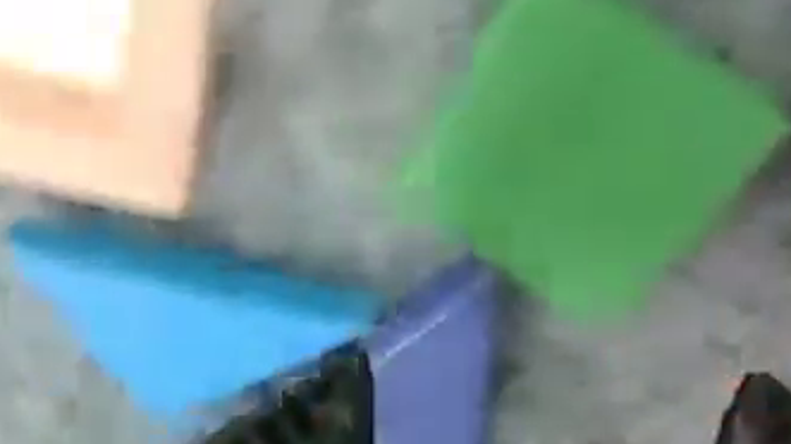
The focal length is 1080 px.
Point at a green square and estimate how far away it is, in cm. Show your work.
Location: (591, 146)
Endpoints: (510, 272), (669, 28)
Size in pixels = sqrt((669 - 510)^2 + (272 - 28)^2) = 291 px
Actual size: about 3.5 cm
Distance from the camera = focal length * actual size / size in pixels = 1080 * 3.5 / 291 = 13.0 cm
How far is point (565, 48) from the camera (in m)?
0.12
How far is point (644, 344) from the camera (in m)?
0.15
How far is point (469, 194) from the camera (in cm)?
13.0
